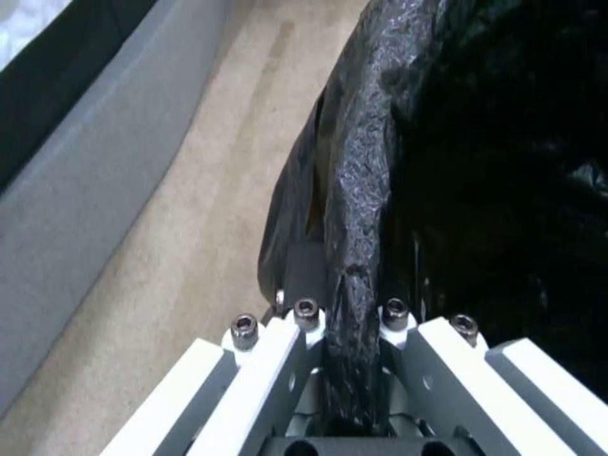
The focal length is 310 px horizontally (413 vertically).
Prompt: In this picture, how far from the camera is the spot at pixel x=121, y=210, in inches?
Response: ~21.6 in

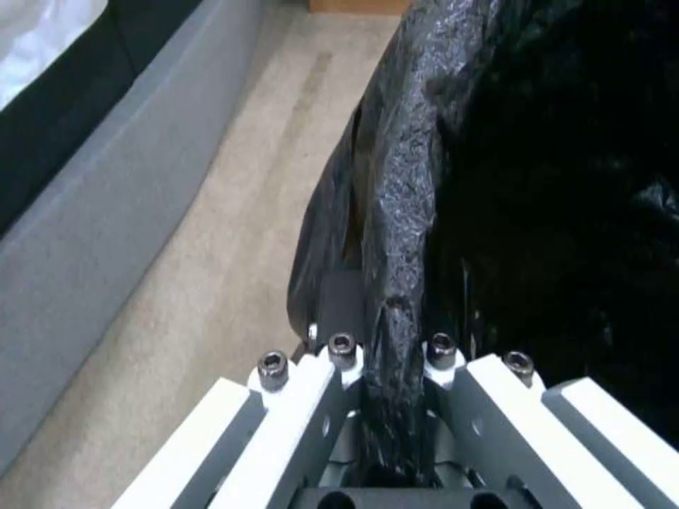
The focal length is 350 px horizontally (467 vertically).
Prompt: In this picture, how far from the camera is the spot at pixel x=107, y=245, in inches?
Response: ~19.5 in

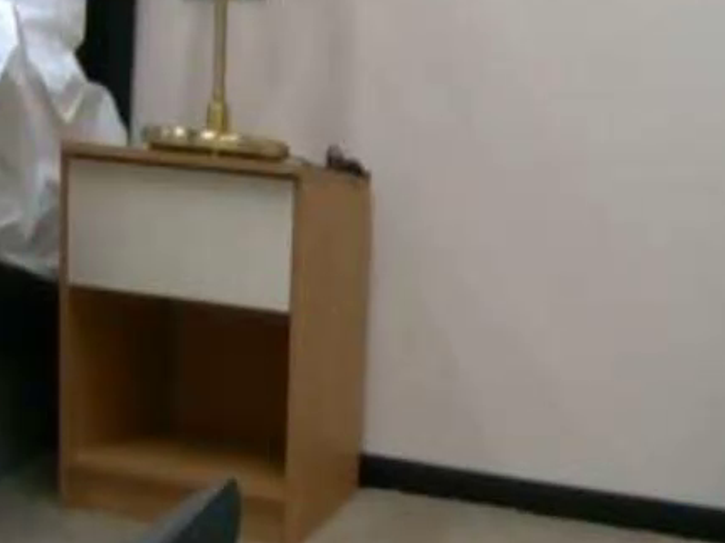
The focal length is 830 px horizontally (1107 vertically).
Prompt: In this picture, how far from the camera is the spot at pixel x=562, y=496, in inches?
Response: ~56.4 in

